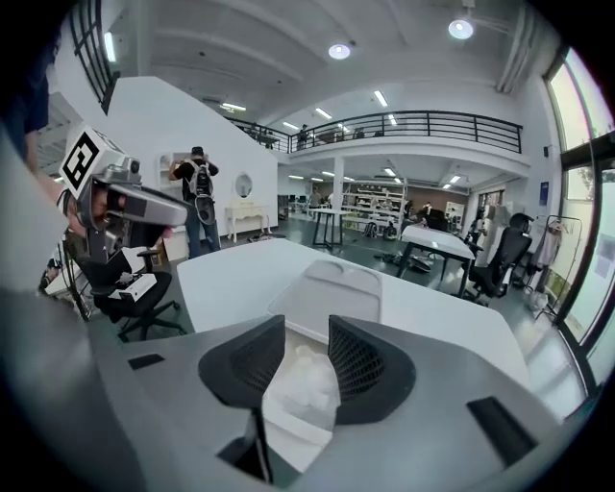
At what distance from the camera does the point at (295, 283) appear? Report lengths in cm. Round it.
32 centimeters
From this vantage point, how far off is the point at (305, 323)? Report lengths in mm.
225 millimeters
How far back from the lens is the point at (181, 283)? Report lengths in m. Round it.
0.40 meters
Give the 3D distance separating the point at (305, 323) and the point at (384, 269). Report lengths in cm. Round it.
224 centimeters
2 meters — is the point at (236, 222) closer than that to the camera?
no
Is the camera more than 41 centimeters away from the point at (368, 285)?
no
